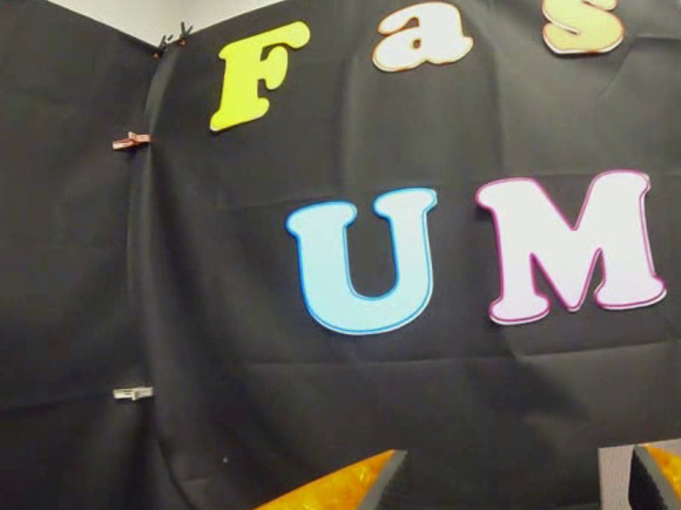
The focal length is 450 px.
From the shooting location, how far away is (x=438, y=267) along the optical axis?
868 mm

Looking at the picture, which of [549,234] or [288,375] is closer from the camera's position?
[549,234]

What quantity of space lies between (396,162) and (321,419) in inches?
25.13

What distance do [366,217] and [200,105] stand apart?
69.8cm

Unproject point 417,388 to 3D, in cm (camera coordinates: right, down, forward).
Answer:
(13.8, 29.7, 83.8)

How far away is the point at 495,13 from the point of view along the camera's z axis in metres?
0.920

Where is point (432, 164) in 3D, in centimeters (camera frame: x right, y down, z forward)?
(18.3, -21.8, 91.4)

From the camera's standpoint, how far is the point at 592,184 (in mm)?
774

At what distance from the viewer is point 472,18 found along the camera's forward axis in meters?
0.943

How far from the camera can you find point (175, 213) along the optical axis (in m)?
1.161

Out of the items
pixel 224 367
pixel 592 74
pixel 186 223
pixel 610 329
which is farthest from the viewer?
pixel 186 223

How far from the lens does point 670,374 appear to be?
0.653 meters

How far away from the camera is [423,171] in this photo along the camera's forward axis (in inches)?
36.17

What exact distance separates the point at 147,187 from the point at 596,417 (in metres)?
1.295

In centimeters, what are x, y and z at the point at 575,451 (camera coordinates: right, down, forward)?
(41.7, 43.9, 69.7)

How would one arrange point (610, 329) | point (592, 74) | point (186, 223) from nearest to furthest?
point (610, 329)
point (592, 74)
point (186, 223)

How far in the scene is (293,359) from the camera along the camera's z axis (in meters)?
0.949

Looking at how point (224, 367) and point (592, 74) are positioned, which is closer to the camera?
point (592, 74)

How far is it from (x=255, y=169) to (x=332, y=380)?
0.584 m

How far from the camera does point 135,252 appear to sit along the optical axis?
1.174 m

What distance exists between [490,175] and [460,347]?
1.309 feet

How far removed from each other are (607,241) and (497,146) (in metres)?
0.319

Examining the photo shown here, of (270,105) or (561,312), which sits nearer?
(561,312)
